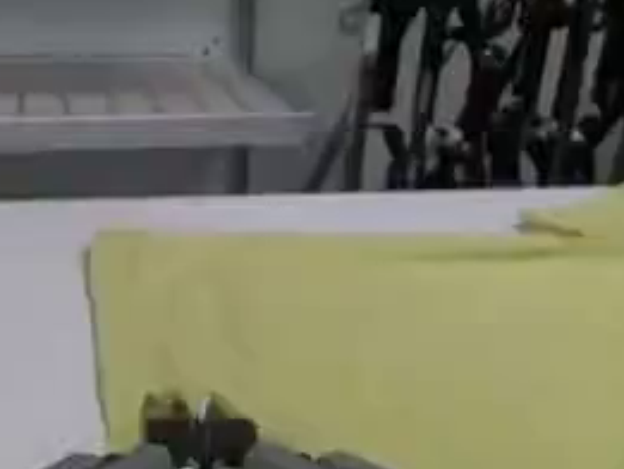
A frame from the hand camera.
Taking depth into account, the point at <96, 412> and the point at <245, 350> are eight centimetres apart.
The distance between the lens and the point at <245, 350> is thirty-five centimetres.
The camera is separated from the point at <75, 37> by one hundred twenty-two centimetres.
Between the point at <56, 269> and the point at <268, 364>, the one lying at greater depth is the point at <56, 269>.
